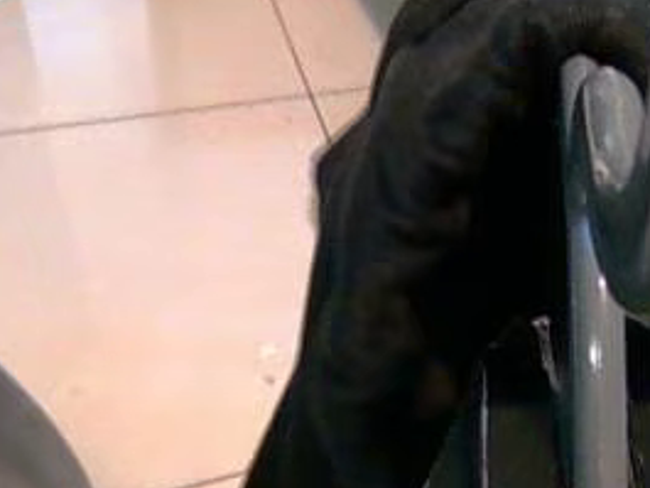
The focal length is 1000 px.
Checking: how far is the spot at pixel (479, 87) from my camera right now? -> 9.2 centimeters
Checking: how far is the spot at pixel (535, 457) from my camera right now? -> 7.3 centimeters
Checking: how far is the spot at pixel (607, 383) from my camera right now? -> 7.3 centimeters
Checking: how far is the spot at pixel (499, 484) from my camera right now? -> 7.2 centimeters
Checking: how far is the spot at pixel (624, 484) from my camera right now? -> 7.1 centimeters
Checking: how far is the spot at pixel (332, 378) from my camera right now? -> 10.2 centimeters
